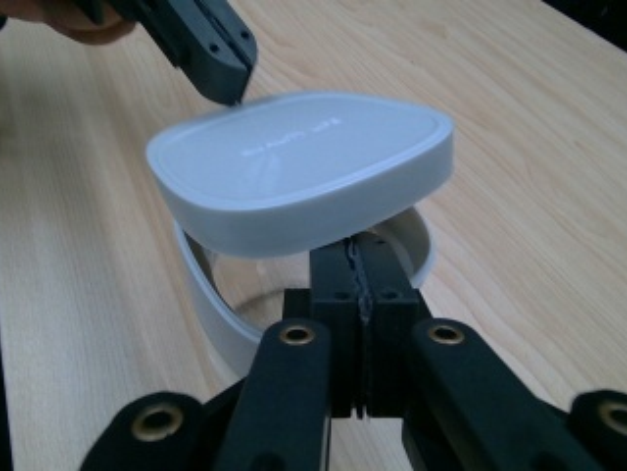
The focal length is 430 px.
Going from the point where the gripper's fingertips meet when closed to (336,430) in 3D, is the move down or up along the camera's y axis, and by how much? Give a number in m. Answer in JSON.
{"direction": "down", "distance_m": 0.084}

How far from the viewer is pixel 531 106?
0.380 meters

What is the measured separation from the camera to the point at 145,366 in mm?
206

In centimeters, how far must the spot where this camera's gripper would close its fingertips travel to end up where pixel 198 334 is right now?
13.4

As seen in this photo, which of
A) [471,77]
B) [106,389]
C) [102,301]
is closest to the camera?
[106,389]

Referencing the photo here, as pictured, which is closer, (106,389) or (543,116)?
(106,389)

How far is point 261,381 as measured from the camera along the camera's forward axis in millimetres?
60

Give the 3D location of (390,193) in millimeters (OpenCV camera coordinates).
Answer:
(19, -10, 103)

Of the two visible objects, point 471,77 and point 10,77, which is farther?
point 471,77

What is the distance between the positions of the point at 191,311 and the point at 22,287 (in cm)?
9.0

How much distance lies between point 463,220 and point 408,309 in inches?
8.94

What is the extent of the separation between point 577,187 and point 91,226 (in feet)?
1.114

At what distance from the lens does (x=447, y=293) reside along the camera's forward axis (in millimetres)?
250

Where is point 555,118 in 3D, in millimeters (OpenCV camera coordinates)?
(212, -102, 373)

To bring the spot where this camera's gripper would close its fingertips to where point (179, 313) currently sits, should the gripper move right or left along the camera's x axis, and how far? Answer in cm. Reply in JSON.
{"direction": "left", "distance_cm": 7.9}

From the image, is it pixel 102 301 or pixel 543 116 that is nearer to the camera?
pixel 102 301

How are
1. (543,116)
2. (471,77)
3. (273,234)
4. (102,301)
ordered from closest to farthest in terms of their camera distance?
(273,234)
(102,301)
(543,116)
(471,77)

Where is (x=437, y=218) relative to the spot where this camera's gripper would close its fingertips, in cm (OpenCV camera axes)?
(7.5, -1.8, 17.3)

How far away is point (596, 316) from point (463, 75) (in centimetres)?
25.0

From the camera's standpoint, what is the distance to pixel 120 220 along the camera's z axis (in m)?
0.257

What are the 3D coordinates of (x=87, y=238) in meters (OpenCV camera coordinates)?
(-0.132, 0.002, 0.247)

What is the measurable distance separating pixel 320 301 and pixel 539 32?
52.2 cm

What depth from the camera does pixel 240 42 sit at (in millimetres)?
149

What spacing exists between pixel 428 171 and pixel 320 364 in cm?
6.5

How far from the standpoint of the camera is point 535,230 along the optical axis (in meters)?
0.288

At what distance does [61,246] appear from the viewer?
242 millimetres

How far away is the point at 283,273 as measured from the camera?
0.244m
